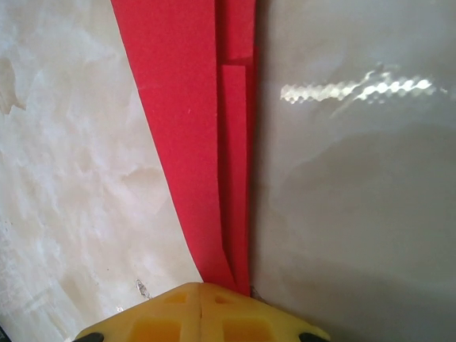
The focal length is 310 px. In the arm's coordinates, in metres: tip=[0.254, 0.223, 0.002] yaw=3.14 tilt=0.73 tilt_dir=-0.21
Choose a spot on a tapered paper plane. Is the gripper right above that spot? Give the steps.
Tapered paper plane: at (182, 106)
Spot straight below the gripper: (204, 298)
Gap right in the image ~ 0.001 m
Gap up in the image ~ 0.056 m
Image right, in the arm's axes = (cos(yaw), sin(yaw)) = (cos(3.14), sin(3.14)) = (-1.000, 0.002)
Image up, in the arm's axes = (-sin(yaw), cos(yaw)) = (-0.002, -1.000)
Move = gap right * image right + gap up * image up = 0.001 * (-1.000, 0.002) + 0.056 * (-0.002, -1.000) = (-0.001, -0.056) m
Target = tip + move = (0.254, 0.223) + (-0.001, -0.056) = (0.253, 0.167) m
Length of the move = sqrt((-0.001)**2 + (-0.056)**2) = 0.056 m
Lined up (within 0.02 m)? 0.056 >= 0.02, so no
